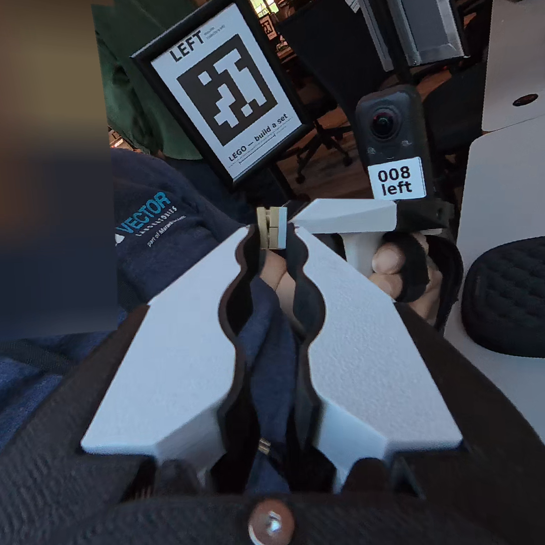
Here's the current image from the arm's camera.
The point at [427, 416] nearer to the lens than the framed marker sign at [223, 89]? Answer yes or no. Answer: yes
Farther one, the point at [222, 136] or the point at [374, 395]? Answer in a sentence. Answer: The point at [222, 136] is deeper.
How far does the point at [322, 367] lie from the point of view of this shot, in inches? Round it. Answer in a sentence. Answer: It's about 3 inches away.
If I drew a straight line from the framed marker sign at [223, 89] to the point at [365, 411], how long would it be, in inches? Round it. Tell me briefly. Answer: Estimated: 31 inches.
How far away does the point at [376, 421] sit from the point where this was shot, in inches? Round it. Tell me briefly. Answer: Maybe 3 inches.
